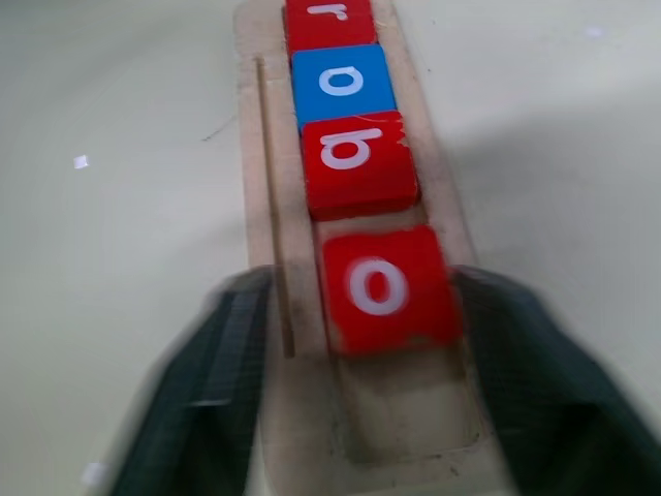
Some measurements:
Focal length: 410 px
**Question:** Looking at this photo, what's the depth of the spot at <334, 145>?
a: 119 mm
b: 239 mm
**Answer:** a

**Question:** Compute the norm of the vector from the spot at <338, 457> to the spot at <390, 91>.
a: 216 mm
b: 51 mm
c: 105 mm
**Answer:** c

**Question:** If I'm looking through this camera, how far away is the spot at <448, 464>?
a: 91 mm
b: 184 mm
**Answer:** a

**Question:** Compared to the spot at <338, 457>, how much farther from the lens is the spot at <407, 107>?
a: 17 mm
b: 41 mm
c: 26 mm
d: 64 mm
**Answer:** b

**Question:** How much extra distance from the camera does the spot at <390, 91> have compared with the spot at <270, 447>?
a: 37 mm
b: 52 mm
**Answer:** a

